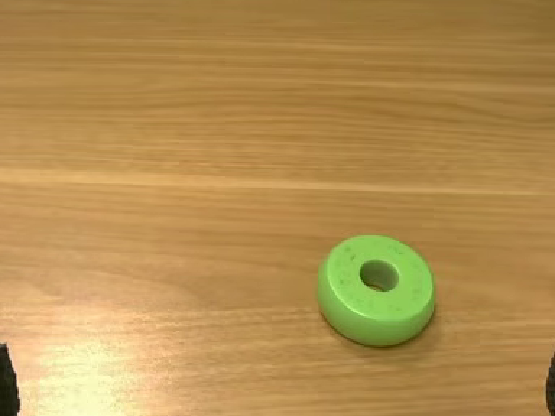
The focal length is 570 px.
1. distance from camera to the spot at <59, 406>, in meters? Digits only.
0.216
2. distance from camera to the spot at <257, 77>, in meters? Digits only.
0.391
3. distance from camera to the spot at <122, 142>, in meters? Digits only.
0.329
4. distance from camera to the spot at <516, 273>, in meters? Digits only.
0.282
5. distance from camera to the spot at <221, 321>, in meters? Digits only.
0.249
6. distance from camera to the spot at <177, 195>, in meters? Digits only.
0.302
